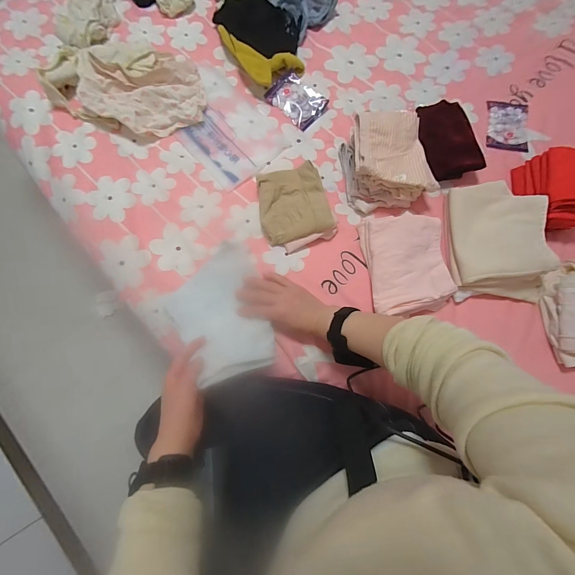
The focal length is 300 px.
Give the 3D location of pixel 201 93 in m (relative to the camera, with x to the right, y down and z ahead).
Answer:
(-0.167, -0.374, 0.585)

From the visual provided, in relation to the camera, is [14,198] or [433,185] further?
[14,198]

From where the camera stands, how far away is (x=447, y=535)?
0.165 m

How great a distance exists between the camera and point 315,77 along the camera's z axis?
1.958ft

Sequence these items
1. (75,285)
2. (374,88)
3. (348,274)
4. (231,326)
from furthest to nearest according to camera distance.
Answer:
(75,285)
(374,88)
(348,274)
(231,326)

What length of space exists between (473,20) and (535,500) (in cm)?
85.0

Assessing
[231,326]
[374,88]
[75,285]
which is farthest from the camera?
[75,285]

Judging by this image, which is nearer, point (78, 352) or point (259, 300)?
point (259, 300)

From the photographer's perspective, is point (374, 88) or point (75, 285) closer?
point (374, 88)

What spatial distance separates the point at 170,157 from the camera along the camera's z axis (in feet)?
1.861

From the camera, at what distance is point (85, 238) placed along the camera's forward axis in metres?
0.556

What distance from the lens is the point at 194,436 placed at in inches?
14.81

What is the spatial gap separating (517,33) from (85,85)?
85.1cm

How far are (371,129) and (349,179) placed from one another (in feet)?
0.295

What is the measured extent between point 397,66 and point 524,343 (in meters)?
0.577

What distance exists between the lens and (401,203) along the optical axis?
562 mm

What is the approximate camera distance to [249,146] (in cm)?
57.1

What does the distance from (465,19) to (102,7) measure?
740mm

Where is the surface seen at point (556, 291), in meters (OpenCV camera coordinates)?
(0.441, 0.007, 0.497)

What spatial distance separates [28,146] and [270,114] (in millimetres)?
458

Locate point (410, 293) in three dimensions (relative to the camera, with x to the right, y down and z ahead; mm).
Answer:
(199, 10, 490)

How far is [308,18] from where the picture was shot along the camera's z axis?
606mm

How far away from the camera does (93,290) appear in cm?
104.1
